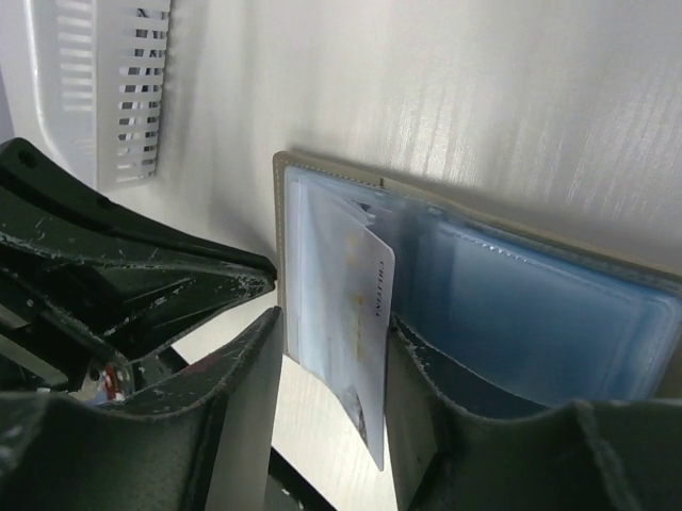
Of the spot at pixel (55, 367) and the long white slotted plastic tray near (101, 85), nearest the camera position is the spot at pixel (55, 367).
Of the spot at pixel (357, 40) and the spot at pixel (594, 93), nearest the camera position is the spot at pixel (594, 93).
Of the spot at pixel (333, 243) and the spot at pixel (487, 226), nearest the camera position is the spot at pixel (487, 226).
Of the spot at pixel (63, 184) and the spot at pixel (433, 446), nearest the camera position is the spot at pixel (433, 446).
